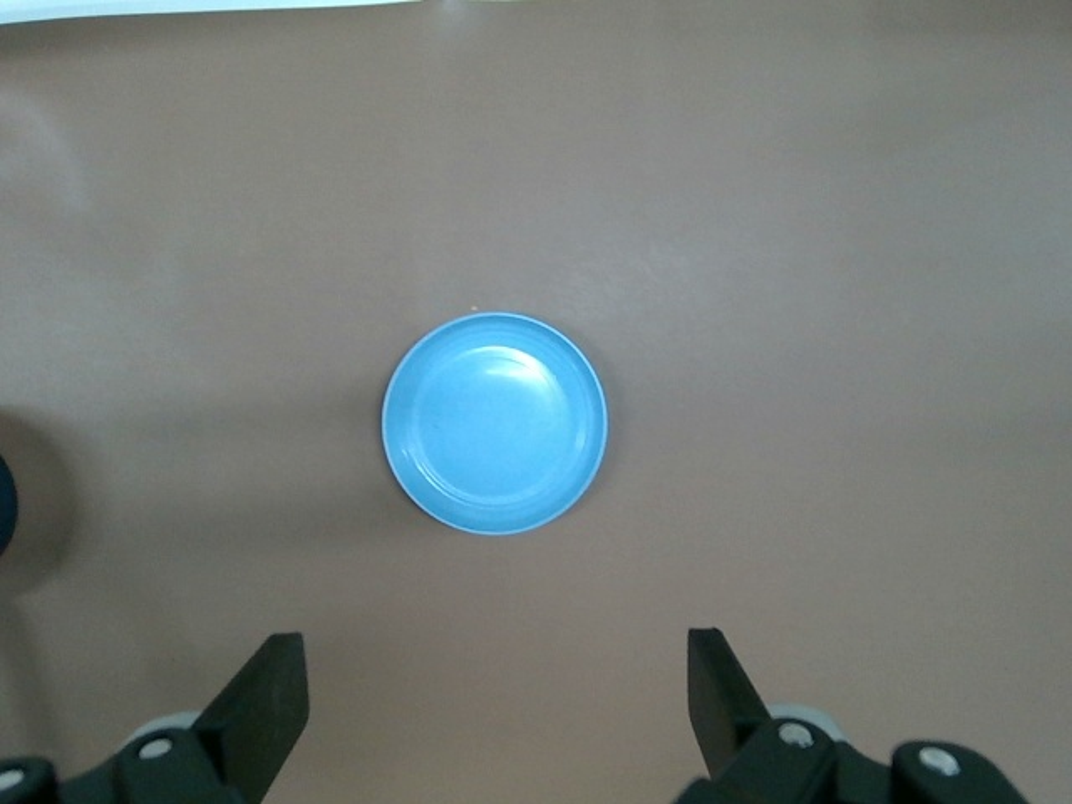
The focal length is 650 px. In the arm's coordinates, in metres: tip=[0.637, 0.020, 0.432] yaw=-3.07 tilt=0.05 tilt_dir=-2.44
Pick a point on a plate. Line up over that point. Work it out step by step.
Plate: pixel (493, 402)
Spot straight below the gripper: (504, 430)
Error right in the image: about -0.010 m
Error up in the image: about 0.026 m
Image right, in the arm's axes = (cos(yaw), sin(yaw)) = (cos(-3.07), sin(-3.07)) = (-0.997, -0.072)
Image up, in the arm's axes = (-sin(yaw), cos(yaw)) = (0.072, -0.997)
Move = error right * image right + error up * image up = -0.010 * (-0.997, -0.072) + 0.026 * (0.072, -0.997) = (0.012, -0.025) m
New position = tip + move = (0.637, 0.020) + (0.012, -0.025) = (0.649, -0.005) m
Distance to move = sqrt(0.012^2 + (-0.025)^2) = 0.028 m
Lined up before moving (within 0.02 m)? 0.028 >= 0.02, so no
